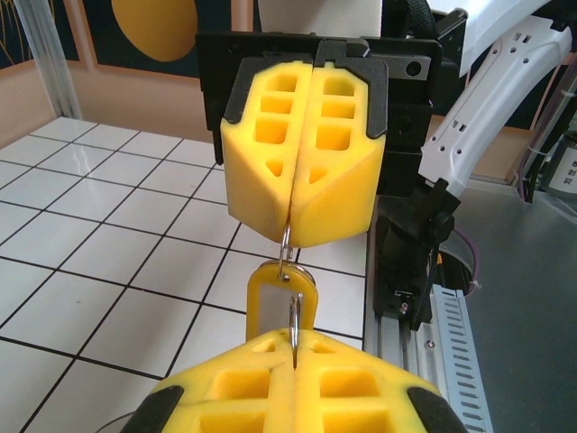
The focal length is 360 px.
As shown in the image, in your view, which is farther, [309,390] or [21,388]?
[21,388]

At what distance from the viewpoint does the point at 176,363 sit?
378mm

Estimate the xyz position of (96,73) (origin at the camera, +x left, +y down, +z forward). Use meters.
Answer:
(0.424, -0.324, 0.790)

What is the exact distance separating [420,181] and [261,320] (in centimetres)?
34.3

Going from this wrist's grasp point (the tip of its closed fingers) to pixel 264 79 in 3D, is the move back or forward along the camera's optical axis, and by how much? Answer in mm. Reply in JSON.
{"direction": "forward", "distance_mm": 27}

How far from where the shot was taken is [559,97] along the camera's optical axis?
2.008ft

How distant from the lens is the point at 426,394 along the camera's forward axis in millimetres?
62

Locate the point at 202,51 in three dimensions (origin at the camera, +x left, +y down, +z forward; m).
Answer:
(0.035, -0.069, 0.147)

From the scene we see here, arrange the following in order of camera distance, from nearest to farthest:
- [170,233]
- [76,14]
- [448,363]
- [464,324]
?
[448,363] < [464,324] < [170,233] < [76,14]

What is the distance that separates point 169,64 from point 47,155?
0.984 ft

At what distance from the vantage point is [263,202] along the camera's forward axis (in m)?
0.099

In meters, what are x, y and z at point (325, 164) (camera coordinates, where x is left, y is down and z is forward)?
(-0.011, -0.015, 0.099)

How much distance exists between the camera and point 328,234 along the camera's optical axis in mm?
104

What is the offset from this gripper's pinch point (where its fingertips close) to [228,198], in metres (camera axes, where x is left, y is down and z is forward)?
(0.021, -0.041, 0.024)

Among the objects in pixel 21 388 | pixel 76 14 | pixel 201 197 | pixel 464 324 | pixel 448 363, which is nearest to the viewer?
pixel 21 388

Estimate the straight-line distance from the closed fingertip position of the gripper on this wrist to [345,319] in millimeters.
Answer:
363

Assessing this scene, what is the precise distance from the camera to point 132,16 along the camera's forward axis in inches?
27.70

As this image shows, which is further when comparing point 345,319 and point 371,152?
point 345,319

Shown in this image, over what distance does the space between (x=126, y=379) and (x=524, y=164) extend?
0.747 m

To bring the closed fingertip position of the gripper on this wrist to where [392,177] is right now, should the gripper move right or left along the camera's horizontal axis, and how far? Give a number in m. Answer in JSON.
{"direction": "right", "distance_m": 0.048}

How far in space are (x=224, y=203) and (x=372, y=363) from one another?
544mm

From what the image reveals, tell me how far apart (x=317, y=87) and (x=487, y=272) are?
50.7 centimetres

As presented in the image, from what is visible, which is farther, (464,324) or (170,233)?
(170,233)

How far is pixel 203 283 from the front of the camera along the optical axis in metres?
0.463

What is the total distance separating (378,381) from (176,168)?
0.658 metres

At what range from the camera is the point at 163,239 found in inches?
20.47

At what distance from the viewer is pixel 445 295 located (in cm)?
48.3
